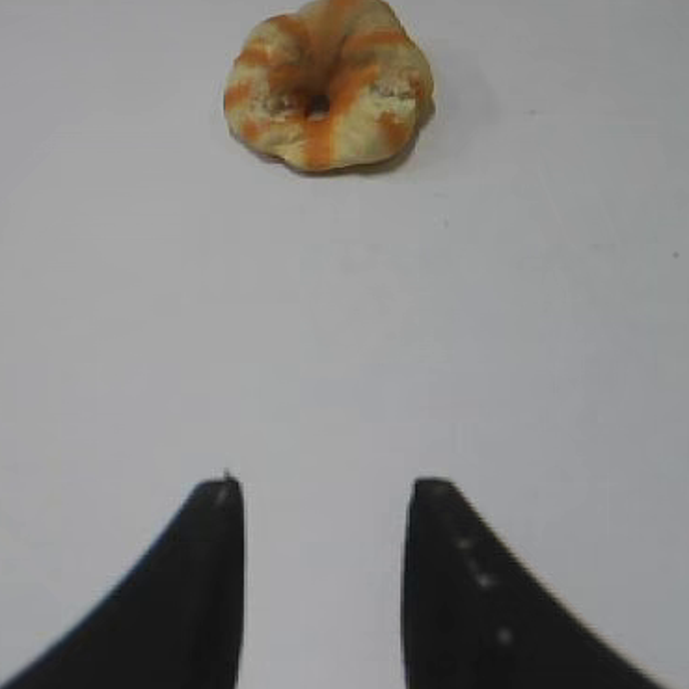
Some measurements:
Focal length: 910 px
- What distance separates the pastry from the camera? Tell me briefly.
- Roughly 0.451 m.
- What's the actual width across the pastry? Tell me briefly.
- 0.097 m
